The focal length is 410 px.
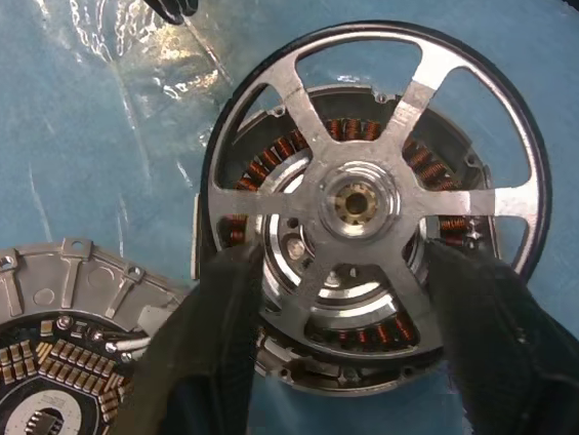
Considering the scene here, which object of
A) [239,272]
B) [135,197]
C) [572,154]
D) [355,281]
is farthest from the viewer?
[135,197]

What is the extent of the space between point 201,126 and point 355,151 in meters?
0.096

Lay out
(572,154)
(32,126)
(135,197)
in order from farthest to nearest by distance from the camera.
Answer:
(32,126) > (135,197) > (572,154)

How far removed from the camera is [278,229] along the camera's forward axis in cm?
11.5

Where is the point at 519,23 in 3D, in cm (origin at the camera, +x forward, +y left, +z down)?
(14.7, -8.6, -7.3)

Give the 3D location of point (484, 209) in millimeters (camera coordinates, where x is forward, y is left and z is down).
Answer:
(90, -44, -2)

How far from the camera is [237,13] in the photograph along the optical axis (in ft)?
0.592

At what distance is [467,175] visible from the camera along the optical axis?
4.34 inches

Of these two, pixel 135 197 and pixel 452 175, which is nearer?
pixel 452 175

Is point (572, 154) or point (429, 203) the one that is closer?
point (429, 203)

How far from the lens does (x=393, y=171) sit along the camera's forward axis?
0.094m

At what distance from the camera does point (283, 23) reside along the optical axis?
0.173 meters

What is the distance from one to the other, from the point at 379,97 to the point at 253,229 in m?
0.054

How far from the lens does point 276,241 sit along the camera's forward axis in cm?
11.5

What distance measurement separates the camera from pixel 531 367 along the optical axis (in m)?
0.061

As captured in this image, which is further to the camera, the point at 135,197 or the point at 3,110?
the point at 3,110

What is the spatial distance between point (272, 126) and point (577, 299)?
110 mm

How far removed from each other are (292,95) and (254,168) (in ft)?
0.098

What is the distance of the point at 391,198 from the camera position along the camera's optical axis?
94 mm

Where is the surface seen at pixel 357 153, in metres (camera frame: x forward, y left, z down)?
(0.095, -0.016, -0.015)

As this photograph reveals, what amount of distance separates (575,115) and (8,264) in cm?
18.2

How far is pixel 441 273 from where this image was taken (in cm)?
8.9

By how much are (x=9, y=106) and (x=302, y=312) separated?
193mm
